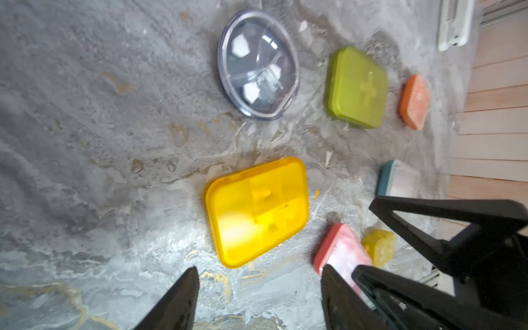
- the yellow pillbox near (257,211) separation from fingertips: 0.058 metres
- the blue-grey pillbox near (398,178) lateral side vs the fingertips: right
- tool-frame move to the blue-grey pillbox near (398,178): 0.215 metres right, 0.053 metres down, 0.186 metres forward
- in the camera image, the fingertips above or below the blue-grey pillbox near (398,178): below
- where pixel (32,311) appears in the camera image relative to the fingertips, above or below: below
